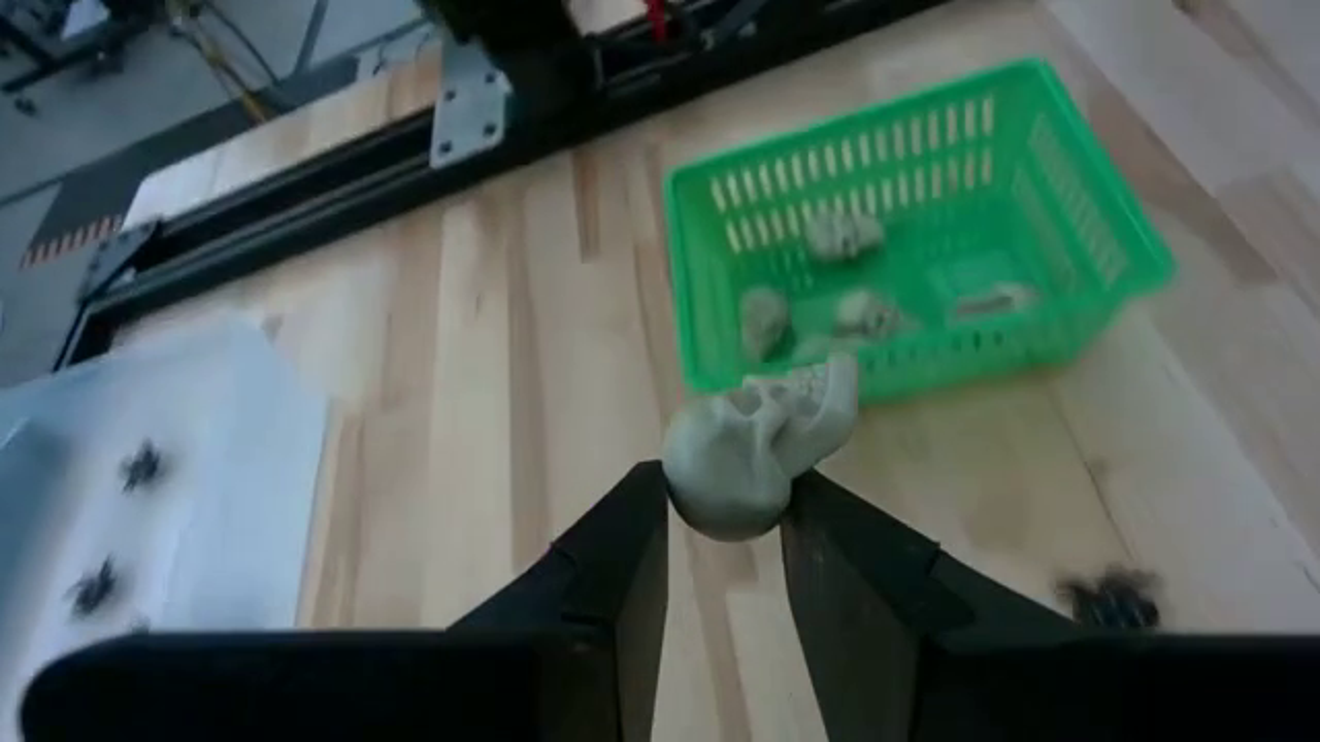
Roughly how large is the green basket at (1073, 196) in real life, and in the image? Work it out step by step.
True span ≈ 15.2 cm
Edge pixels: (675, 324), (1126, 184)
Span in pixels = sqrt((1126 - 675)^2 + (324 - 184)^2) = 472 px
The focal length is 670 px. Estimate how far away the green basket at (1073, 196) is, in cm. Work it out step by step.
Distance from the camera = focal length * true span / span in pixels = 670 * 15.2 / 472 = 21.6 cm
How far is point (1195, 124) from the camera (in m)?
0.276
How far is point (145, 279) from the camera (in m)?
0.458
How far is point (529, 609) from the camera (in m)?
0.061
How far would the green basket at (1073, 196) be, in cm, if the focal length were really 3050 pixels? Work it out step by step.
Distance from the camera = focal length * true span / span in pixels = 3050 * 15.2 / 472 = 98.2 cm
